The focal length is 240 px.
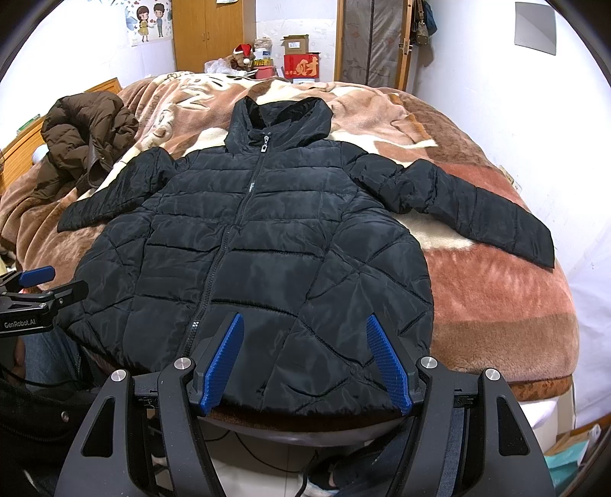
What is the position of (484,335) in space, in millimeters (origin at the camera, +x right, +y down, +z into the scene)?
(233, 100, 225)

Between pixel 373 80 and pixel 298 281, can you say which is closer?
pixel 298 281

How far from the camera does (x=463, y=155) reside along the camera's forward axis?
1.643ft

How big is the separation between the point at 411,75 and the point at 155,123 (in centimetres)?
283.6

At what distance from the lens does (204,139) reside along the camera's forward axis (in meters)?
0.62

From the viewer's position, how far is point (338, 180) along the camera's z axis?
408 mm

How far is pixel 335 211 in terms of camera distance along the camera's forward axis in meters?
0.35

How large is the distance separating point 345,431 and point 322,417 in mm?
72

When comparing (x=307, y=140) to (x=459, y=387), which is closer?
(x=459, y=387)

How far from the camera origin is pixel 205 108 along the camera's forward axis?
0.66 m

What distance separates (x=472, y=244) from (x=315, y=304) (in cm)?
29.3

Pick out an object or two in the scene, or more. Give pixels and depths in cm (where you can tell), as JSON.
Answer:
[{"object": "wooden wardrobe", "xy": [208, 34]}, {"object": "zipper", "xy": [228, 233], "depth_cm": 32.8}, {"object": "red box", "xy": [301, 69], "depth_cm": 202.9}]

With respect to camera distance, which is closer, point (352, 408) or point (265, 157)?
point (352, 408)

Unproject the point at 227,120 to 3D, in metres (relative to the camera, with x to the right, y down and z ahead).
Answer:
(-0.265, -0.477, 0.685)

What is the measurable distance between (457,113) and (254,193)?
2.04 metres

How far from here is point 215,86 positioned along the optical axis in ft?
2.24

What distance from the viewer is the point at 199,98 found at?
0.65 meters

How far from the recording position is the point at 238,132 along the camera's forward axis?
532 mm
